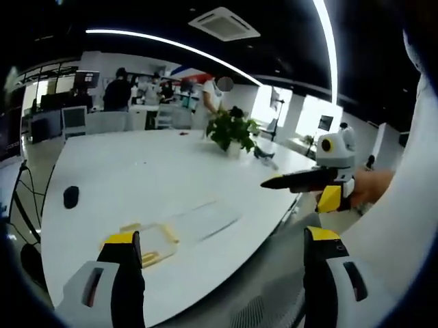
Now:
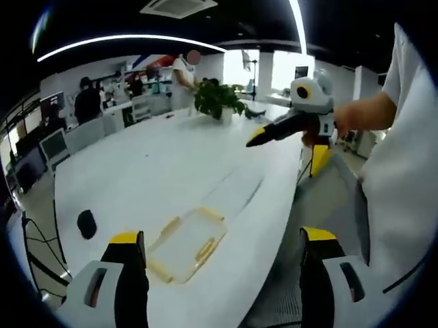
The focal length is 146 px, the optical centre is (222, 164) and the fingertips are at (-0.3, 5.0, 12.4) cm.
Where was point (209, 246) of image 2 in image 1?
[150, 257]
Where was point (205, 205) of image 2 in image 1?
[167, 224]
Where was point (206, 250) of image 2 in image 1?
[146, 259]
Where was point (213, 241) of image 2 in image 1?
[156, 255]
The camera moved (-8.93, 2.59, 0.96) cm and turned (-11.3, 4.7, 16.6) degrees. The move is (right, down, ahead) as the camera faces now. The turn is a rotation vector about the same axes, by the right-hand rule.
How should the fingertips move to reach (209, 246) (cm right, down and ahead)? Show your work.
Same point in image 1: (150, 257)
Lens distortion: too large to triangulate
Depth by eye ≈ 25.1 cm
Right of the camera ≈ -2.5 cm
Down from the camera ≈ 16.0 cm
Offset = (right, down, depth) - fingertips = (-2.5, 16.0, 25.1) - (-0.3, 5.0, 12.4) = (-2.2, 11.0, 12.7) cm
If I closed now, would that point be between the fingertips? no
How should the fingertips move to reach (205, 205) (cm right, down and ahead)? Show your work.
Same point in image 1: (167, 224)
Lens distortion: too large to triangulate
Depth by eye ≈ 37.0 cm
Right of the camera ≈ -4.5 cm
Down from the camera ≈ 10.7 cm
Offset = (right, down, depth) - fingertips = (-4.5, 10.7, 37.0) - (-0.3, 5.0, 12.4) = (-4.2, 5.7, 24.6) cm
If I closed now, would that point be between the fingertips? no
